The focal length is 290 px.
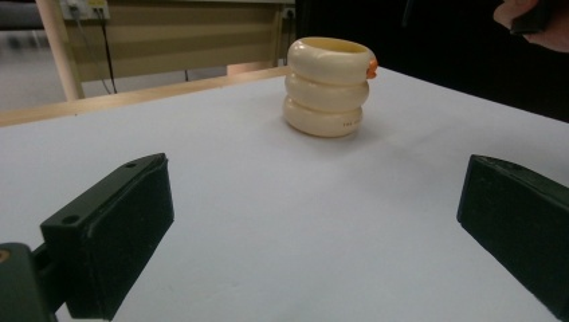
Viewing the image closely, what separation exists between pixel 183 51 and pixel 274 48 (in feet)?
1.99

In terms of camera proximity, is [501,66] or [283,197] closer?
[283,197]

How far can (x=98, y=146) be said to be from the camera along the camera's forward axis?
0.957 feet

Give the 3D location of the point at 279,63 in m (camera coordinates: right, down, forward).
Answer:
(-0.033, -0.667, 1.992)

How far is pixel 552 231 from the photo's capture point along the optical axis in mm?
67

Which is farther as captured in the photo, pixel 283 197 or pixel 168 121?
pixel 168 121

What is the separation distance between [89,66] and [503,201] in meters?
1.65

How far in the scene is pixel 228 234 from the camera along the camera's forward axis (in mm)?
214

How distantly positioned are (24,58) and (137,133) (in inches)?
124.32

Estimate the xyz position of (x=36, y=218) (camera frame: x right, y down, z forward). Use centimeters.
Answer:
(-17.8, 4.1, 20.8)

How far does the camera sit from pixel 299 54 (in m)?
0.31

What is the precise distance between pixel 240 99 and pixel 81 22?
125.4 centimetres

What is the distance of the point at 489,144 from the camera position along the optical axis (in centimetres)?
38.0

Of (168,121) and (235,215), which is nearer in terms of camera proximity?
(235,215)

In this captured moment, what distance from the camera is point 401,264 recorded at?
0.21 m

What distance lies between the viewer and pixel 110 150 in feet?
0.94

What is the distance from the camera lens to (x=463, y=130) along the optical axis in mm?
408

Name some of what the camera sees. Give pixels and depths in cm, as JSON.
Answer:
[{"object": "cream ribbed holder", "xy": [328, 86], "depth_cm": 31.7}]
